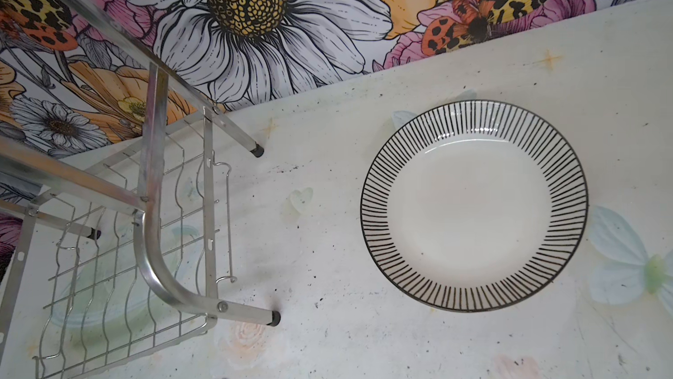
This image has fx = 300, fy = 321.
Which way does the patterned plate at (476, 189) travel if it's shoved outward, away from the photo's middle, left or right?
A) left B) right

B)

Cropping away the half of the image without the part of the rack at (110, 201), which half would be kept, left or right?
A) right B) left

B)

